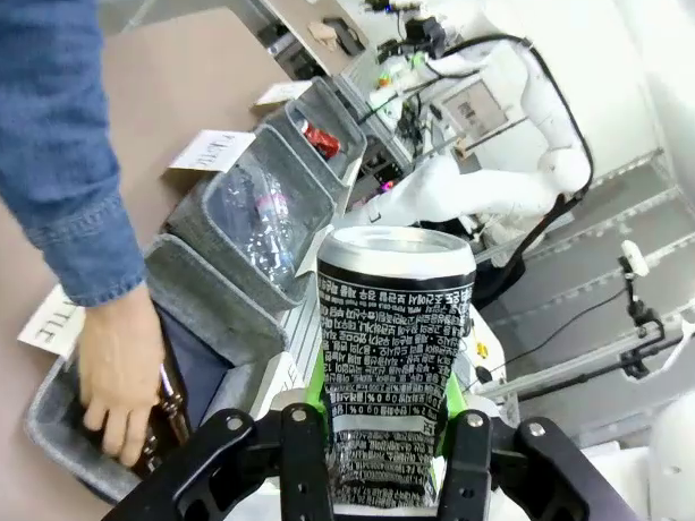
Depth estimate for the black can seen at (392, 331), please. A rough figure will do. approximately 109 millimeters
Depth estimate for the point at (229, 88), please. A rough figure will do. approximately 884 millimeters
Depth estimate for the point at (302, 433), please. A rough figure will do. approximately 101 millimeters
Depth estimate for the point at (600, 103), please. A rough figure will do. approximately 2992 millimeters
